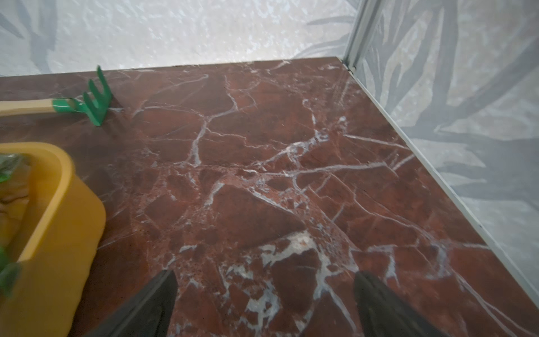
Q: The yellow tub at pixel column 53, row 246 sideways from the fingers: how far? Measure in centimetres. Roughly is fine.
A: Left by 13cm
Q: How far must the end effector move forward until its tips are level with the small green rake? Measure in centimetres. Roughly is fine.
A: Approximately 19cm
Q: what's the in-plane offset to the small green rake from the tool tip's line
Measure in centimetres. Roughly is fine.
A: Left by 22cm, up by 5cm
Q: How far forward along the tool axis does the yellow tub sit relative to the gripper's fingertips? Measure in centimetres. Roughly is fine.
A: Approximately 2cm
